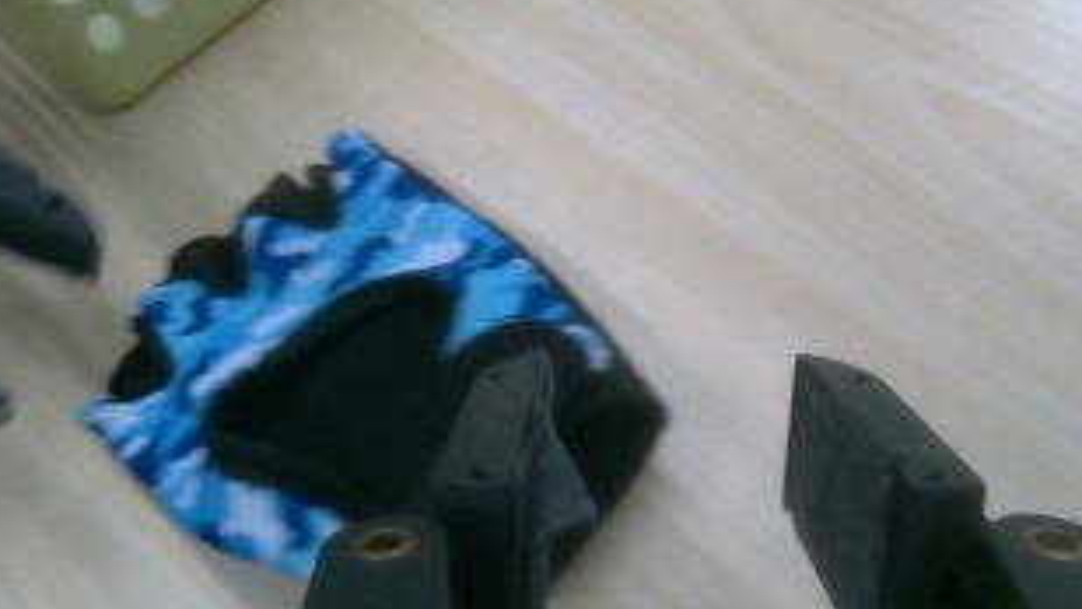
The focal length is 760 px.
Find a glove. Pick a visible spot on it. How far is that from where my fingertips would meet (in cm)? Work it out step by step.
Where the fingertips would meet: at (661, 408), depth: about 11.2 cm
Glove: at (327, 320), depth: about 16.3 cm
Ahead = object depth - fingertip depth = 16.3 - 11.2 = 5.1 cm
Right of the fingertips: about -6.7 cm
Down from the fingertips: about -1.6 cm
Total distance = sqrt(ahead^2 + right^2 + down^2) = sqrt(5.1^2 + (-6.7)^2 + (-1.6)^2) = 8.6 cm
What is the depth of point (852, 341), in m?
0.172
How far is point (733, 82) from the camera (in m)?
0.206
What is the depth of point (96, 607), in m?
0.167
